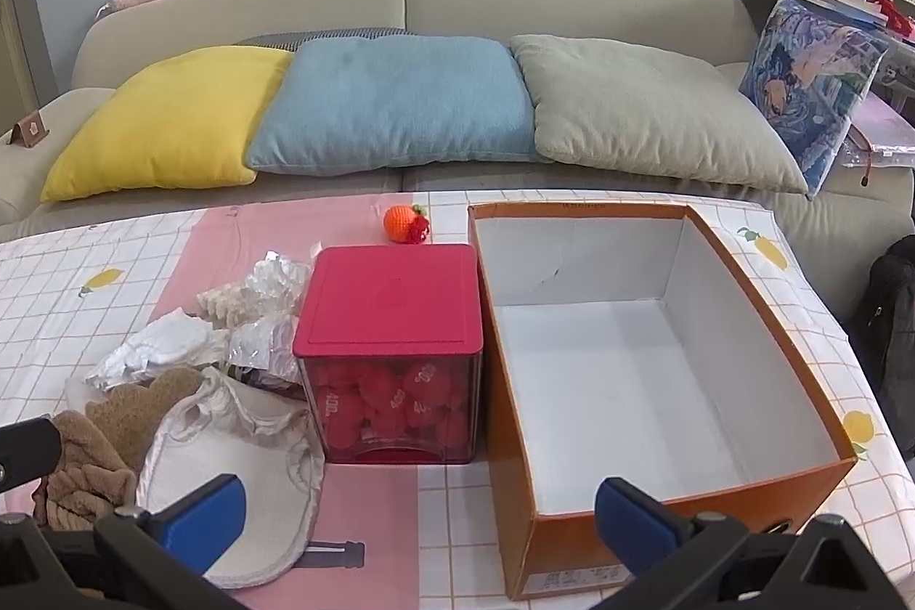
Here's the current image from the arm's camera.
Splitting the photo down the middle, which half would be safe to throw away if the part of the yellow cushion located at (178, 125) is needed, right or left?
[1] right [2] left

1

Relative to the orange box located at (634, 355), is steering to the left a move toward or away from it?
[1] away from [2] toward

1

